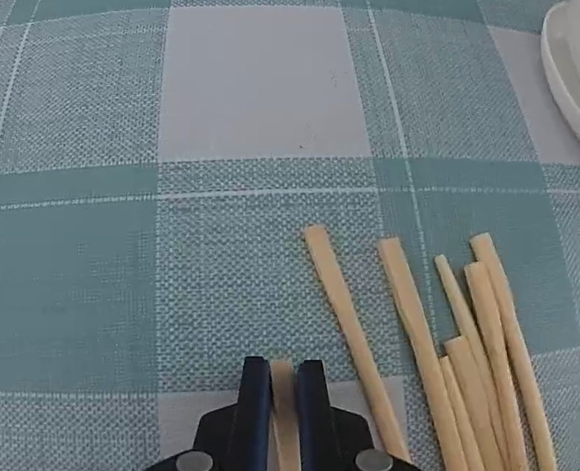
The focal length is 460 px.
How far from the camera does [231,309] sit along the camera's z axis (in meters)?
0.129

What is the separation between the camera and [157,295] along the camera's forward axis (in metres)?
0.128

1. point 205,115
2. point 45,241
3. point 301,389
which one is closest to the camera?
point 301,389

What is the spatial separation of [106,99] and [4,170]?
0.044m

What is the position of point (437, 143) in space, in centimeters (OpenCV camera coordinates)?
(5.3, -3.3, 15.7)

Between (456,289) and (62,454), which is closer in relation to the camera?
(62,454)

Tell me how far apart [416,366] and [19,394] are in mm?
119

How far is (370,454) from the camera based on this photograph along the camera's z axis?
78 millimetres

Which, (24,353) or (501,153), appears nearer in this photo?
(24,353)

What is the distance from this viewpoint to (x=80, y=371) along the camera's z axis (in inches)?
4.61

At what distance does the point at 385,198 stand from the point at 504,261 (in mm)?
47

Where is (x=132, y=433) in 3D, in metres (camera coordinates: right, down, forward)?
(-0.044, 0.054, 0.113)

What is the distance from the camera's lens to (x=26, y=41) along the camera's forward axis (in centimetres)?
15.3

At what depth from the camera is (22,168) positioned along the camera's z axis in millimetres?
135

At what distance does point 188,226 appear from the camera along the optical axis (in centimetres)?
13.6

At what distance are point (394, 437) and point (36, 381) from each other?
0.105 metres

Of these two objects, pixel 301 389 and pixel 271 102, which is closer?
pixel 301 389

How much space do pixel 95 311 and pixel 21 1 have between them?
0.485ft

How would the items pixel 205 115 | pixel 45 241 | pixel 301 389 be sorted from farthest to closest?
1. pixel 205 115
2. pixel 45 241
3. pixel 301 389

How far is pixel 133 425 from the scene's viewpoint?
11.4 centimetres

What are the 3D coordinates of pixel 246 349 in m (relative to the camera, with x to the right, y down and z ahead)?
(-0.012, 0.032, 0.126)

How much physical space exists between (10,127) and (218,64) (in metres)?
0.079

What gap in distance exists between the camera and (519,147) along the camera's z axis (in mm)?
162
